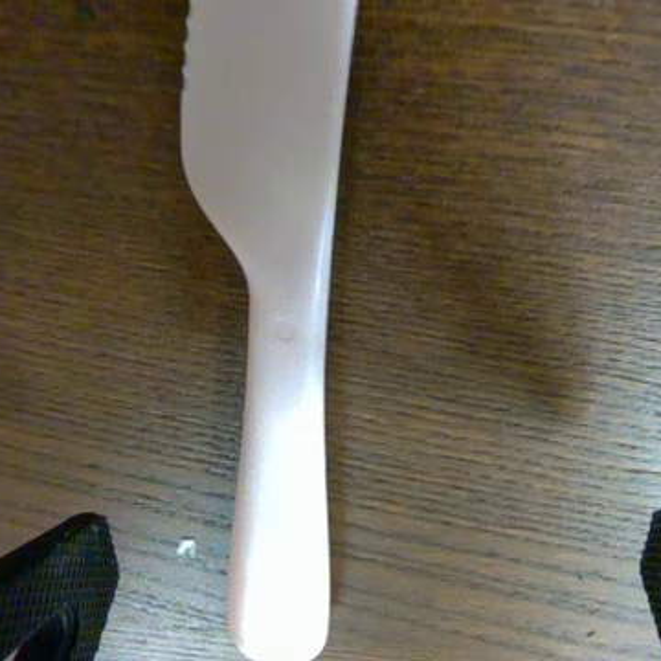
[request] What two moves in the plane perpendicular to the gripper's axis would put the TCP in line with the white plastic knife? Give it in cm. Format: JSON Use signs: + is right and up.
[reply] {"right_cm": -1.5, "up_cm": 6.8}
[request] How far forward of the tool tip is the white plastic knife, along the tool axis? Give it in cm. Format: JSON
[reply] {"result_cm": 1.4}
